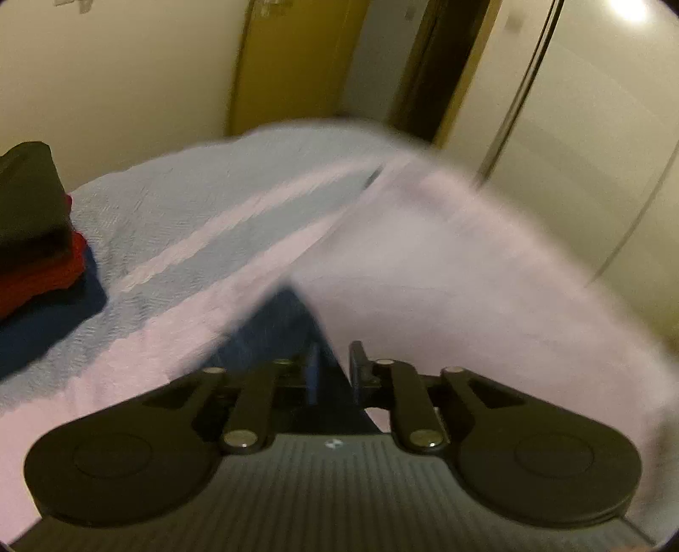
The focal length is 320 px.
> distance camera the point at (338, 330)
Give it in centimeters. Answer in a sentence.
The point at (338, 330) sits about 30.0 cm away.
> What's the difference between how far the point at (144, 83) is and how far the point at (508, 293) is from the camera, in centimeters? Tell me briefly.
71.2 cm.
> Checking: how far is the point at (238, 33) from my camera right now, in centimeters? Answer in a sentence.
Its depth is about 114.8 cm.
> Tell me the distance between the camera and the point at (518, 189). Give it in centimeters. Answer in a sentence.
The depth is 115.6 cm.
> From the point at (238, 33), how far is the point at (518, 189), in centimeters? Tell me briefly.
Looks like 148.8 cm.
